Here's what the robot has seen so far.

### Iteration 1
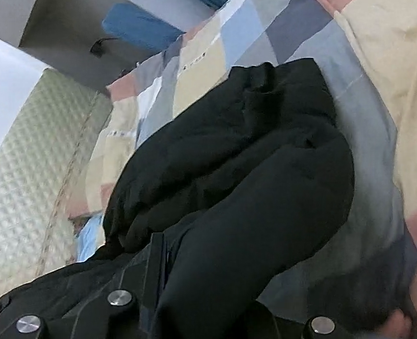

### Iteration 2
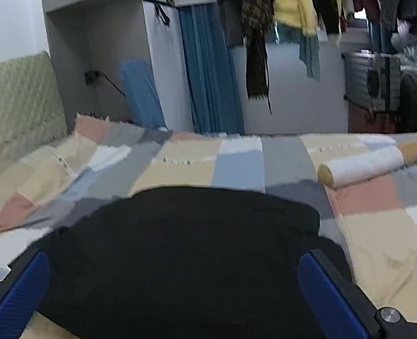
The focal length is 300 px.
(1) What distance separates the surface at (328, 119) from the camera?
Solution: 2.53 meters or so.
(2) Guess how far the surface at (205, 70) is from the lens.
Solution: 2.38 meters from the camera.
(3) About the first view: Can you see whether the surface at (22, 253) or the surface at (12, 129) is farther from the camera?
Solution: The surface at (12, 129), by depth.
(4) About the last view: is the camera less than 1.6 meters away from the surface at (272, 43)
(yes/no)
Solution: no
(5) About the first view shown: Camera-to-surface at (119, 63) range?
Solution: The depth is 1.88 meters.
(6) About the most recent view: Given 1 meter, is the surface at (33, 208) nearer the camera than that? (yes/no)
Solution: yes
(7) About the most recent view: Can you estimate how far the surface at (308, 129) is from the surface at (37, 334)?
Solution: approx 2.61 meters
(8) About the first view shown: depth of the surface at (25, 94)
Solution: Roughly 1.38 meters from the viewpoint.
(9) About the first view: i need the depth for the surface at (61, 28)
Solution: The camera is 1.63 meters from the surface at (61, 28).
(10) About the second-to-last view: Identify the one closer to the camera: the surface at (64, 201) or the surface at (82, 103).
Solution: It looks like the surface at (64, 201) is nearer.
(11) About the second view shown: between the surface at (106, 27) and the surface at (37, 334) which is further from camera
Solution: Farther: the surface at (106, 27)
